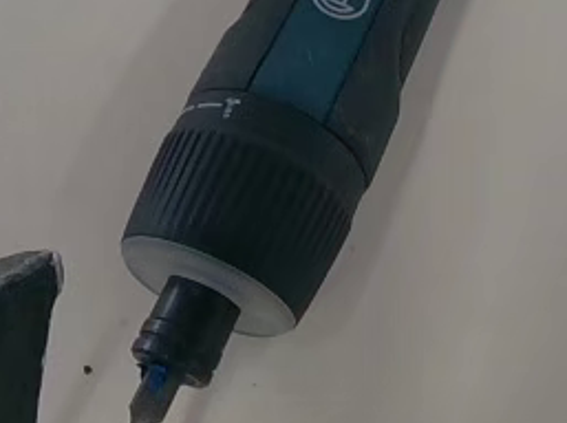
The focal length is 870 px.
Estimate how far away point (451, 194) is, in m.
0.17
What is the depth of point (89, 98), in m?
0.18
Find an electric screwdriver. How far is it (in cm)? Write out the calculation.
Location: (274, 146)
Edge pixels: (165, 137), (347, 228)
Apparent size = sqrt((347 - 165)^2 + (228 - 137)^2) = 203 px
Real size ≈ 3.7 cm
Depth = focal length * real size / apparent size = 870 * 3.7 / 203 = 15.9 cm
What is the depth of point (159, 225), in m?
0.14
